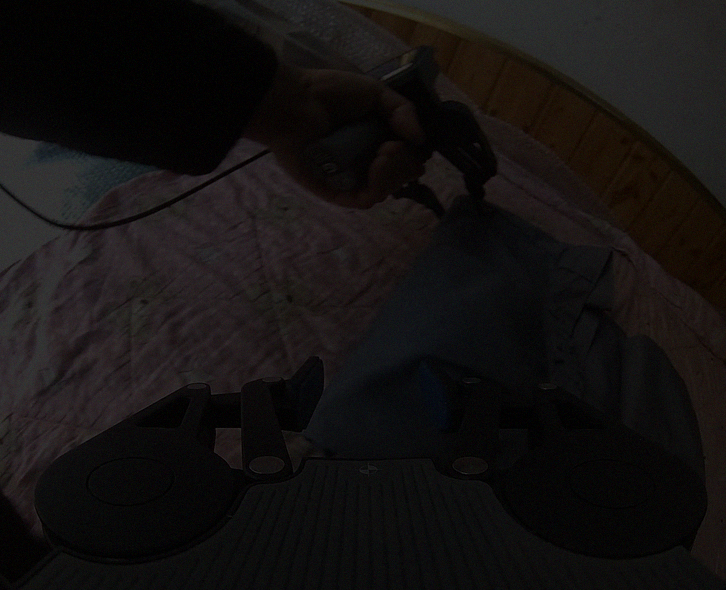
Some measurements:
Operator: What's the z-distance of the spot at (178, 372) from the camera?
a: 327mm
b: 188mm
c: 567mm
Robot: a
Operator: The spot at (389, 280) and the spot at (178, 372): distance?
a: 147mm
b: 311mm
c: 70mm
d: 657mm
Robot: b
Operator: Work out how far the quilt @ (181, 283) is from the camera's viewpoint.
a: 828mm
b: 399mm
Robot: b
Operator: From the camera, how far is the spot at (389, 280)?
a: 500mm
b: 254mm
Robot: a
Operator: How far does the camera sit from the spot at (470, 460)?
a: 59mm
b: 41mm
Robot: a
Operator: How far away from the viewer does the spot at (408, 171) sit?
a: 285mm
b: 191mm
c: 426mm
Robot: a
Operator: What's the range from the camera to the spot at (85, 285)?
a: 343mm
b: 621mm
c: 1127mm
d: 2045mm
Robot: a
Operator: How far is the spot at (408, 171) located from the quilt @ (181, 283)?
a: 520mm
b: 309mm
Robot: b
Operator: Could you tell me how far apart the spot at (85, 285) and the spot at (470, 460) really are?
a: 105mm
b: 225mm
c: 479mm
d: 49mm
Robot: c
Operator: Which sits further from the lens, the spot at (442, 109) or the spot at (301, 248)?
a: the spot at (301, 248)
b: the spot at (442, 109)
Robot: a
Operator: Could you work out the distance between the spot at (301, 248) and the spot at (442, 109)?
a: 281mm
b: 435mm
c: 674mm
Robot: a
